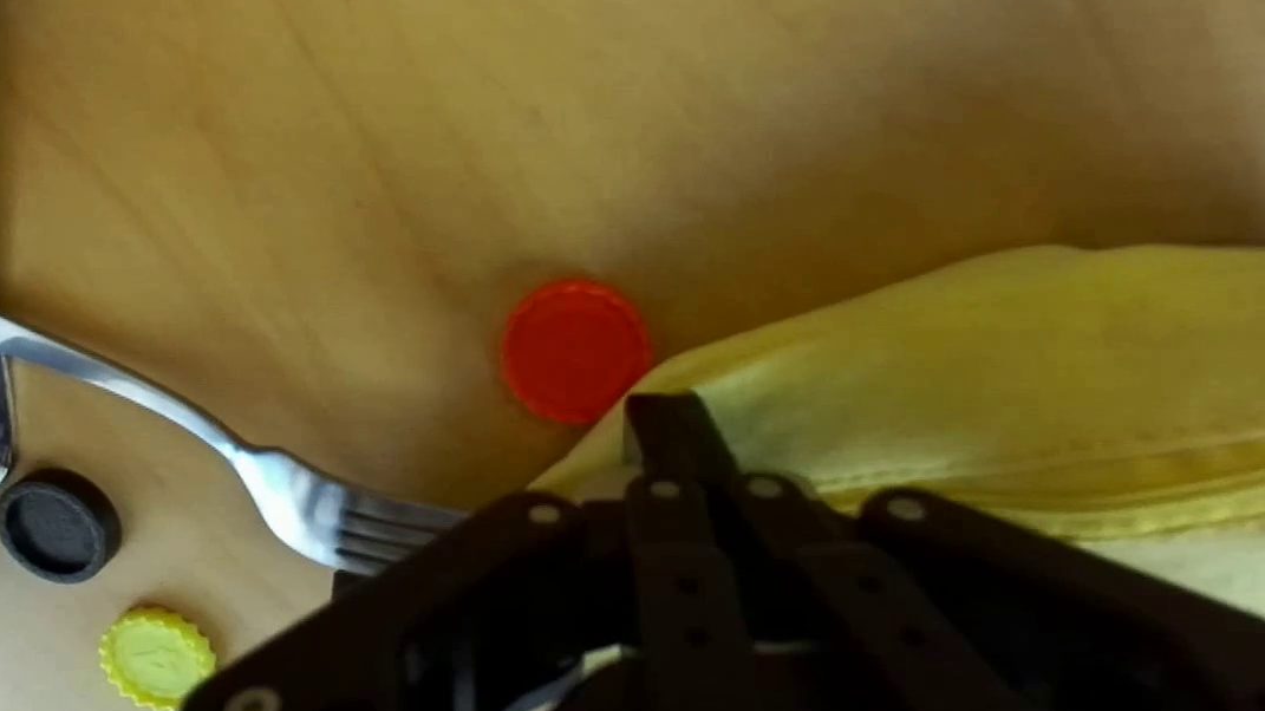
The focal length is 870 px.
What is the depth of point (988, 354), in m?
0.152
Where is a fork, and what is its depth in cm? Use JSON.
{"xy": [349, 527], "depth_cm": 20.6}
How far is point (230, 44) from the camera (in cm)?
17.7
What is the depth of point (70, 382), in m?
0.216
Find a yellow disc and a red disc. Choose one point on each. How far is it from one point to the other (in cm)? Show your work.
Yellow disc: at (155, 645), depth ≈ 23.7 cm
Red disc: at (574, 338), depth ≈ 17.7 cm
Offset across the image ≈ 13.9 cm
Depth offset = 23.7 - 17.7 = 6.0 cm
Distance = √(offset across the image² + depth offset²) = √(13.9² + 6.0²) = 15.1 cm
